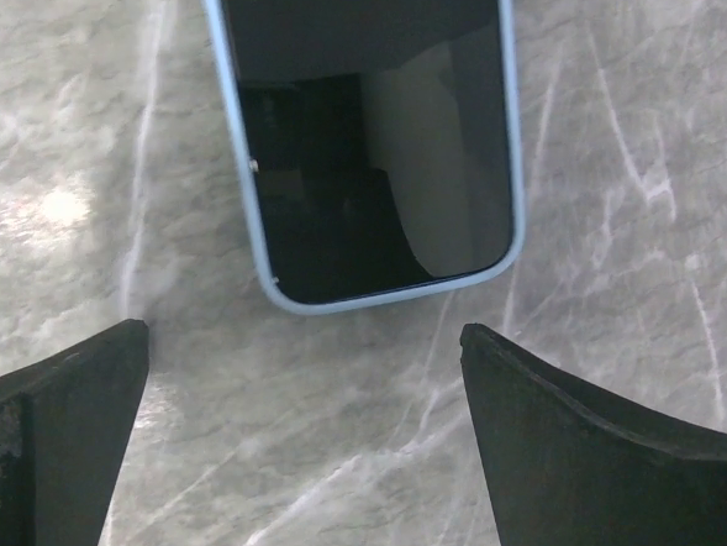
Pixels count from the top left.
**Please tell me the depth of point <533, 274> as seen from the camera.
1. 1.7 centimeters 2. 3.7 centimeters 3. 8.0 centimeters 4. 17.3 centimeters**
4

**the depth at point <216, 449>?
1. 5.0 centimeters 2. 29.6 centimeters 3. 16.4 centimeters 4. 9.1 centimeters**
3

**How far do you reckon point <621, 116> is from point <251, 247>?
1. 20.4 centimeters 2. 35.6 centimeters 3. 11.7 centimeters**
3

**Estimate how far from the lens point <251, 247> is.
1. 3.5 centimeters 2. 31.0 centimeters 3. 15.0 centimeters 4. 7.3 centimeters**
3

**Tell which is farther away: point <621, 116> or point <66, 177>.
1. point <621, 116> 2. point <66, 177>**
1

